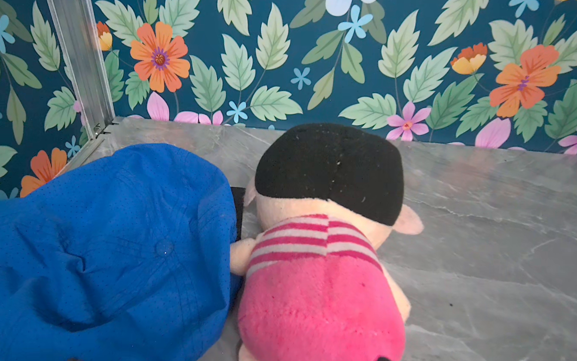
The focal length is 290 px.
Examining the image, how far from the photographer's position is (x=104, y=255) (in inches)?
7.65

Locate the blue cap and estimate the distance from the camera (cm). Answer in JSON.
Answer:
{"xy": [33, 271], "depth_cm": 16.7}

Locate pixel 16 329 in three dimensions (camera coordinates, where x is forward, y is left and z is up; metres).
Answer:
(0.125, 0.148, -0.076)

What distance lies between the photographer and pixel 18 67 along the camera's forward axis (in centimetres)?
30.1

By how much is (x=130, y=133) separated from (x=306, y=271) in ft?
1.176

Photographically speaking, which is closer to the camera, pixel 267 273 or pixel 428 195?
pixel 267 273

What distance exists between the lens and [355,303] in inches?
5.72

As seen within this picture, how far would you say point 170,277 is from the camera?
203mm

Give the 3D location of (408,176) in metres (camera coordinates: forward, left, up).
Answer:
(0.390, -0.140, 0.002)

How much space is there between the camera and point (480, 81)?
477 millimetres

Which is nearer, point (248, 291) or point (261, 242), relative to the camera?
point (248, 291)

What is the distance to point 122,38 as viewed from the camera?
1.373 ft

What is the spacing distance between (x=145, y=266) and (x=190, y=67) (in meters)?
0.330

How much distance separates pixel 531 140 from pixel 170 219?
1.798ft

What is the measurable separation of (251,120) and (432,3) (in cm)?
27.0

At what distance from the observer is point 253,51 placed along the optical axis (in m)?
0.440

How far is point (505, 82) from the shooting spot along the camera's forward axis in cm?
47.9
